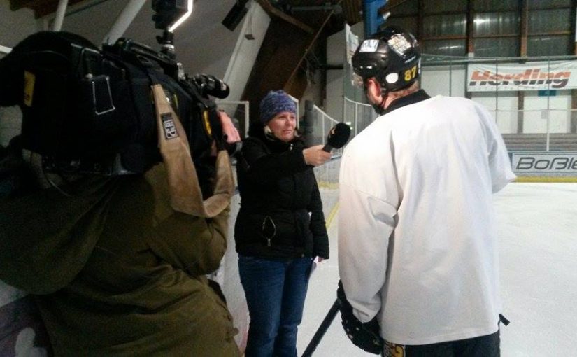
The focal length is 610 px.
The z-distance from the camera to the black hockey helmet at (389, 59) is 8 feet.
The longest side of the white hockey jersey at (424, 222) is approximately 3 feet.
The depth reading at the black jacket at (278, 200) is 10 feet.
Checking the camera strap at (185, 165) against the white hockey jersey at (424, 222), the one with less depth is the camera strap.
